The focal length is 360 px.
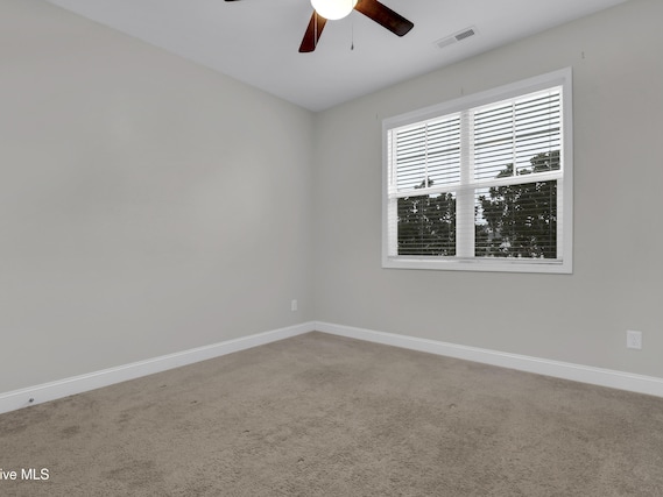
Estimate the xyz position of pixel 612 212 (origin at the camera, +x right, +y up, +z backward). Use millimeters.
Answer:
(2000, 259, -2642)

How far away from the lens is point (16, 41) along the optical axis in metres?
2.21

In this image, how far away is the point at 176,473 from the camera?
5.17 ft

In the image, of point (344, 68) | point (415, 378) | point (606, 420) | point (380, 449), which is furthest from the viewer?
point (344, 68)

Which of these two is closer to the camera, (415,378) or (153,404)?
(153,404)

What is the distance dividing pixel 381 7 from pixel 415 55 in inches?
45.3

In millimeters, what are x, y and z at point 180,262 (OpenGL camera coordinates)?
(-1345, -123, -3094)

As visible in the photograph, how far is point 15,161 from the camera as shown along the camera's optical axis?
2.20 meters

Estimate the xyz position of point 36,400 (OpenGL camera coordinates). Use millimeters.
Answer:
(-1944, -1004, -2259)

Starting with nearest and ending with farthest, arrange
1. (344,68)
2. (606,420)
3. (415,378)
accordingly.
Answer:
(606,420) → (415,378) → (344,68)

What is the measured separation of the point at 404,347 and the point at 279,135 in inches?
106

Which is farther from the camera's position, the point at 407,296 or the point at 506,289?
the point at 407,296

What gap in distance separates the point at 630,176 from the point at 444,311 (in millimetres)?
1722

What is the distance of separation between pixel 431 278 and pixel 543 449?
6.01 feet

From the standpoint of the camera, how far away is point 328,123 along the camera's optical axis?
14.3ft

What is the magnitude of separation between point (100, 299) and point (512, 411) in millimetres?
2929

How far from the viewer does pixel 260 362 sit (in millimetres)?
3187

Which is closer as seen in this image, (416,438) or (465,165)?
(416,438)

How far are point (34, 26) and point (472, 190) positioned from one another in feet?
11.7

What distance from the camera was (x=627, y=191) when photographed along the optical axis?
2594 mm

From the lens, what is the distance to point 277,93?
3910 mm

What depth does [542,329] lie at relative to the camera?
2.93m

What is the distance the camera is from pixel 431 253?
359cm
